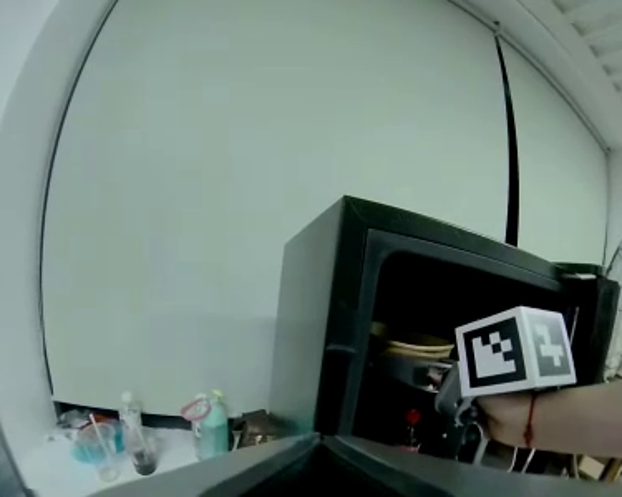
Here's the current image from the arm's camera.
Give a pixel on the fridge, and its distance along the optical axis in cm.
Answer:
(325, 323), 17.1 centimeters
